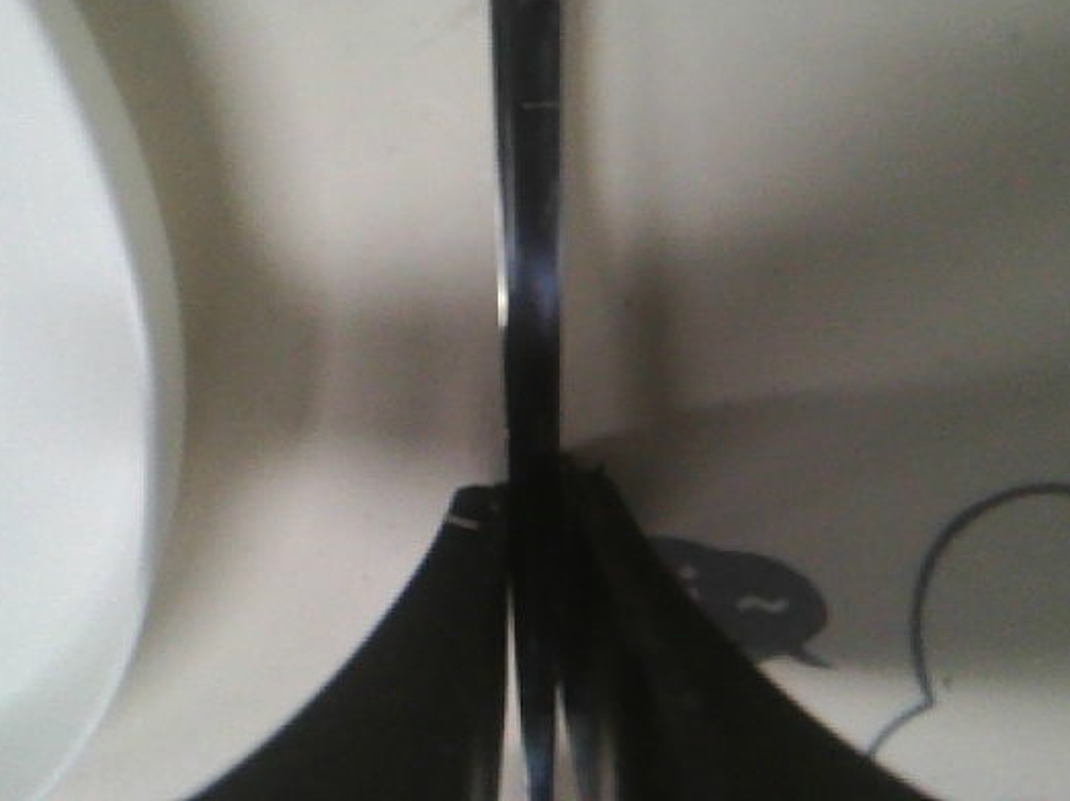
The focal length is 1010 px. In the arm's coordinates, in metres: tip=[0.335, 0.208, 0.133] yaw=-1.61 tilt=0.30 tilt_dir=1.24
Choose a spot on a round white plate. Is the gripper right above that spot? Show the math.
Round white plate: at (23, 341)
Going straight down, the gripper lands at: (569, 516)
Offset right in the picture ≈ -0.071 m
Offset up in the picture ≈ 0.021 m
Picture right, in the arm's axes = (cos(yaw), sin(yaw)) = (cos(-1.61), sin(-1.61)) = (-0.039, -0.999)
Picture up, in the arm's axes = (-sin(yaw), cos(yaw)) = (0.999, -0.039)
Move = offset right * picture right + offset up * picture up = -0.071 * (-0.039, -0.999) + 0.021 * (0.999, -0.039) = (0.024, 0.070) m
Target = tip + move = (0.335, 0.208) + (0.024, 0.070) = (0.359, 0.278) m
Distance to move = sqrt(0.024^2 + 0.070^2) = 0.074 m
Lined up (within 0.02 m)? 0.074 >= 0.02, so no
